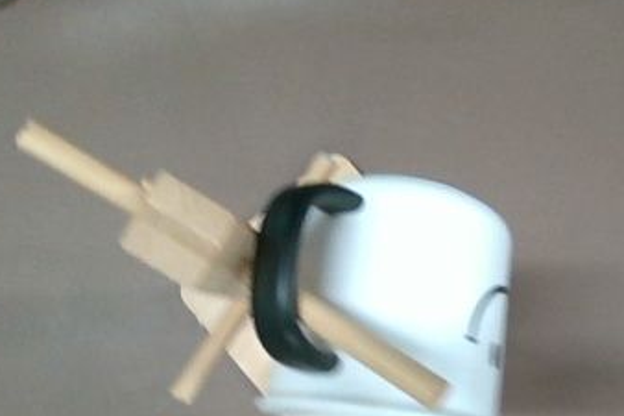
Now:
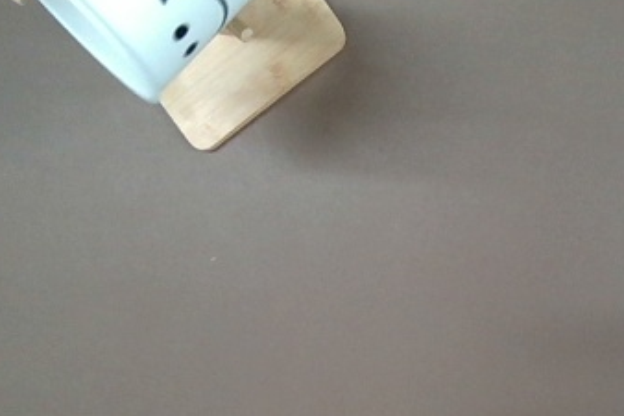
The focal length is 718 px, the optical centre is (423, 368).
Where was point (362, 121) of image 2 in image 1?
hidden
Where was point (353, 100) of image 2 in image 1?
hidden
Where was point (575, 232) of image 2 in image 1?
out of view
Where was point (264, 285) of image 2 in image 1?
out of view
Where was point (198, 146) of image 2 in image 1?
out of view
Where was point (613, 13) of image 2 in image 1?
out of view
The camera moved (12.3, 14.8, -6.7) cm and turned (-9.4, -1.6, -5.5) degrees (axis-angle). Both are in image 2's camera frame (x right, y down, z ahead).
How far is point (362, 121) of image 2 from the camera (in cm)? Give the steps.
Match in image 1: hidden, so can't triangulate
Depth by eye ≈ 60.4 cm
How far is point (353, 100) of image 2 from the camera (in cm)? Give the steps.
Match in image 1: hidden, so can't triangulate
Depth by eye ≈ 60.1 cm
